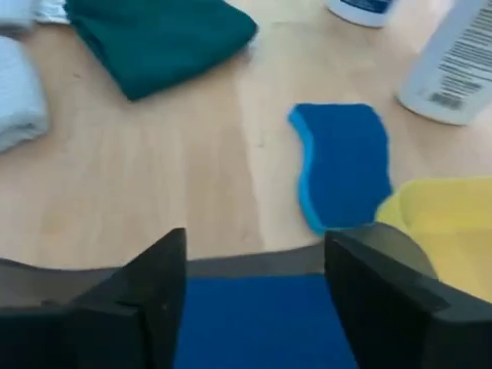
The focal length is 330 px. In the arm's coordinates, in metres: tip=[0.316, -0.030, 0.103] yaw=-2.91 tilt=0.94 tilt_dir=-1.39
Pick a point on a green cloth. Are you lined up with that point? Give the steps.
Green cloth: at (158, 40)
Where the gripper would land, going straight down: (236, 303)
Gap right in the picture: about -0.063 m
Gap up in the picture: about 0.204 m
Picture right, in the arm's axes = (cos(yaw), sin(yaw)) = (cos(-2.91), sin(-2.91)) = (-0.973, -0.230)
Picture up, in the arm's axes = (-sin(yaw), cos(yaw)) = (0.230, -0.973)
Move = gap right * picture right + gap up * picture up = -0.063 * (-0.973, -0.230) + 0.204 * (0.230, -0.973) = (0.108, -0.184) m
New position = tip + move = (0.316, -0.030) + (0.108, -0.184) = (0.424, -0.214) m
Distance to move = sqrt(0.108^2 + (-0.184)^2) = 0.213 m
Lined up (within 0.02 m)? 0.213 >= 0.02, so no
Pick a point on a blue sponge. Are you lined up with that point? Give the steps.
Blue sponge: at (344, 186)
Where the gripper would land, going straight down: (236, 303)
Gap right in the picture: about 0.075 m
Gap up in the picture: about 0.080 m
Picture right, in the arm's axes = (cos(yaw), sin(yaw)) = (cos(-2.91), sin(-2.91)) = (-0.973, -0.230)
Picture up, in the arm's axes = (-sin(yaw), cos(yaw)) = (0.230, -0.973)
Move = gap right * picture right + gap up * picture up = 0.075 * (-0.973, -0.230) + 0.080 * (0.230, -0.973) = (-0.055, -0.095) m
New position = tip + move = (0.316, -0.030) + (-0.055, -0.095) = (0.261, -0.125) m
Distance to move = sqrt((-0.055)^2 + (-0.095)^2) = 0.110 m
Lined up (within 0.02 m)? 0.110 >= 0.02, so no
